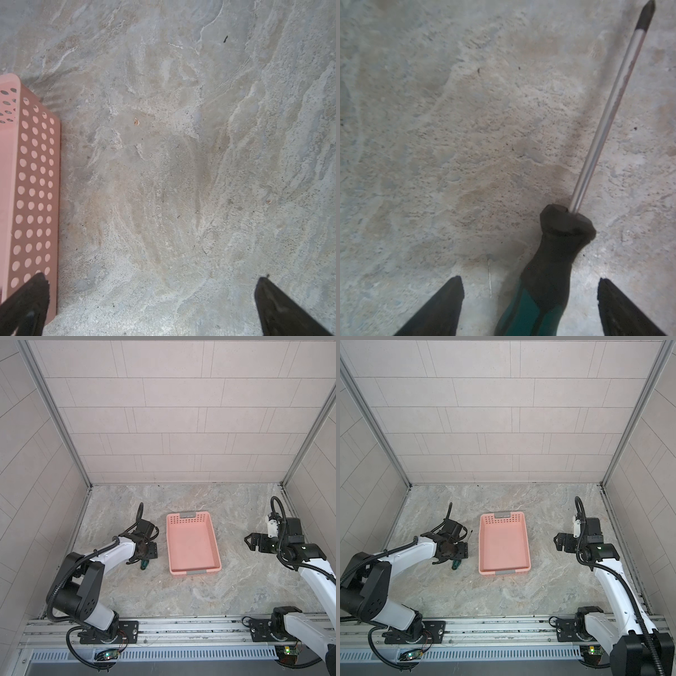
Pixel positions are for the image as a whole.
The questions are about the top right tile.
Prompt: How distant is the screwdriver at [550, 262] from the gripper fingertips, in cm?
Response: approximately 1.2 cm

